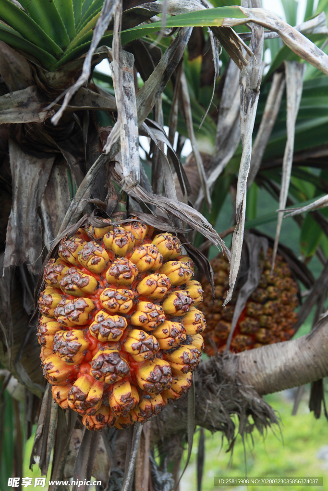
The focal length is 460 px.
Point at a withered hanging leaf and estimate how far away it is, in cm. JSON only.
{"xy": [246, 132], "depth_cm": 47.1}
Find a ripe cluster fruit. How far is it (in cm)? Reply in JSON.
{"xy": [120, 323], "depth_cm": 41.0}
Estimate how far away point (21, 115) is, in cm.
51.2
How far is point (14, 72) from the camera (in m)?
0.522
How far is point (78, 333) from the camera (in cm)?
42.2
